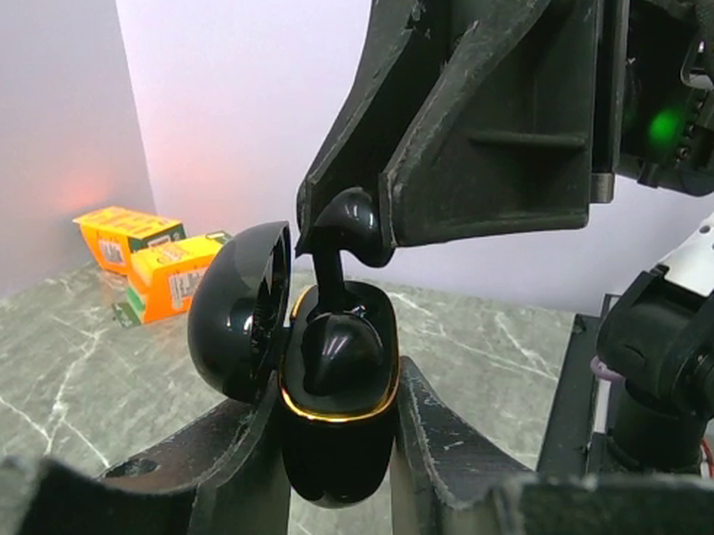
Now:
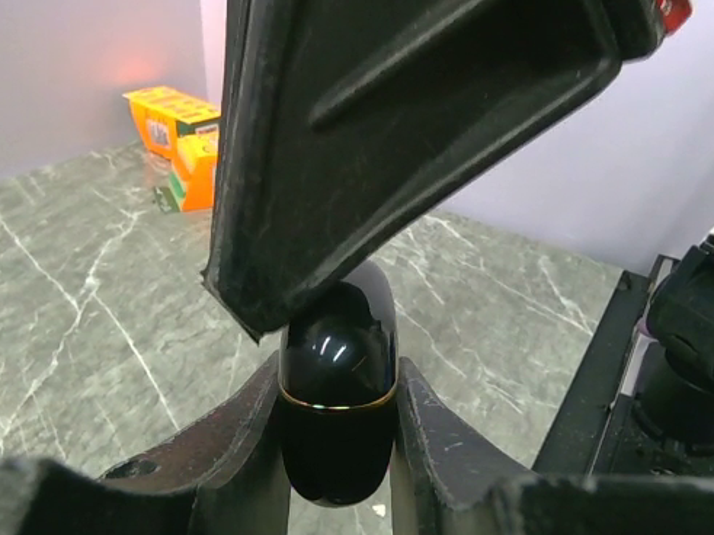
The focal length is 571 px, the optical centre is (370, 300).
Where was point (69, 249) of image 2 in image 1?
[32, 378]
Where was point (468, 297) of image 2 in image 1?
[434, 363]
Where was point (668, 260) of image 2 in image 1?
[615, 298]
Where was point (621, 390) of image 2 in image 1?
[594, 429]
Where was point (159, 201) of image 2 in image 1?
[119, 317]
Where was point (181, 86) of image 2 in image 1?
[129, 205]
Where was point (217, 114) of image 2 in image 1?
[171, 223]
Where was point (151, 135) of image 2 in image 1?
[105, 255]
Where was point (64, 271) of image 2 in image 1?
[30, 401]
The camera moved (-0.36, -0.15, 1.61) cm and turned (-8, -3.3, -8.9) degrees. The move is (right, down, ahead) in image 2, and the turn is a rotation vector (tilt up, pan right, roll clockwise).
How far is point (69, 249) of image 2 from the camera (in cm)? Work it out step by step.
Same point in image 1: (32, 378)
Lens distortion: small
Without the rotation = (32, 378) rotated by (8, 3.3, 8.9) degrees = (74, 248)
Disparity in x = 74 - 69 = 5 px, too small to triangulate
Depth ≈ 59.1 cm
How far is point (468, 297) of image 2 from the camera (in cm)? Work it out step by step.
Same point in image 1: (434, 363)
Lens distortion: small
Without the rotation = (434, 363) rotated by (8, 3.3, 8.9) degrees = (463, 295)
Disparity in x = 463 - 468 = -5 px, too small to triangulate
Depth ≈ 57.5 cm
